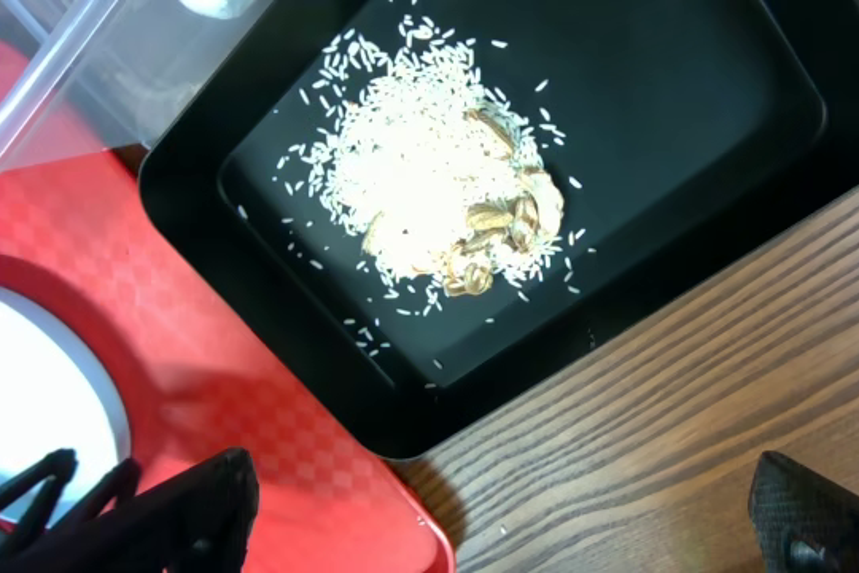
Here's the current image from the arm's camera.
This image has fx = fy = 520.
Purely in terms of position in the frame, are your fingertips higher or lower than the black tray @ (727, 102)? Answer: lower
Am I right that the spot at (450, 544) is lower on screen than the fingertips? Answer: yes
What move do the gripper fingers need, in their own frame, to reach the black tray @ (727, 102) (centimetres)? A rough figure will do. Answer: 9 to the right; 5 up; 16 forward
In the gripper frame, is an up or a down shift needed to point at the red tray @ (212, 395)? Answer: down
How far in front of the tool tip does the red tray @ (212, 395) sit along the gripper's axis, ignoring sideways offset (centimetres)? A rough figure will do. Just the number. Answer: 19
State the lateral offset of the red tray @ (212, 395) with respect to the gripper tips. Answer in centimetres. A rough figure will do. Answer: 18 to the left
